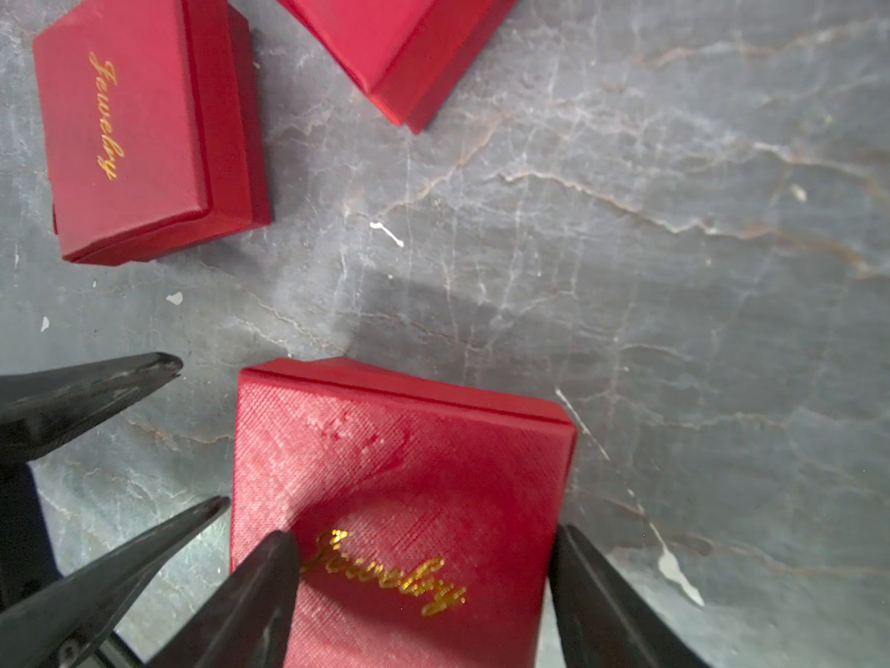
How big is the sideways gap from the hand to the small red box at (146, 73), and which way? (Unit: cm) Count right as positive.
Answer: -9.6
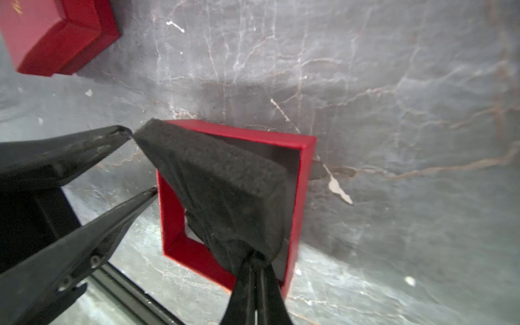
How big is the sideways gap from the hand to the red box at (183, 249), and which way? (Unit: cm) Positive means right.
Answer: -4.7
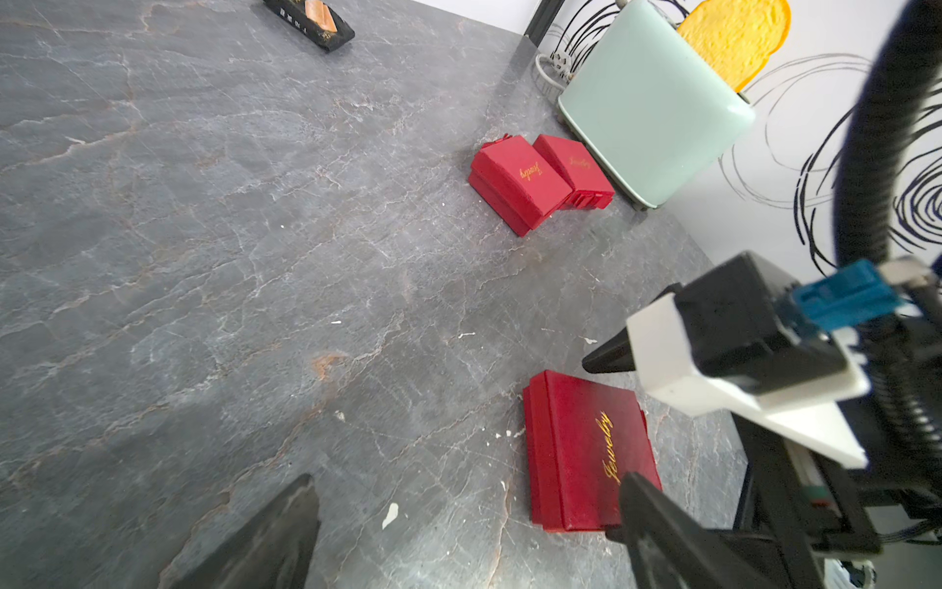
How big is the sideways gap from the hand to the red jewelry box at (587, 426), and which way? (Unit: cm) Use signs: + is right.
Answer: +7.7
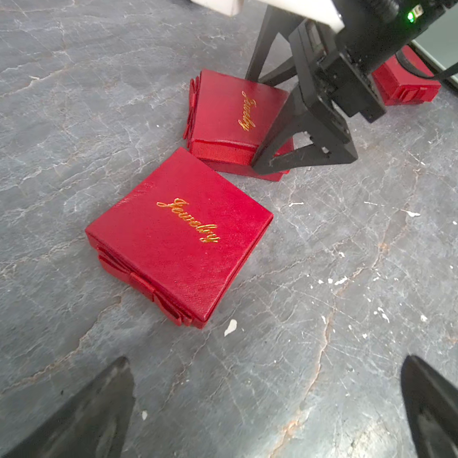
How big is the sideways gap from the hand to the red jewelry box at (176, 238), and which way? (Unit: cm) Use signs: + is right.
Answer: -5.5
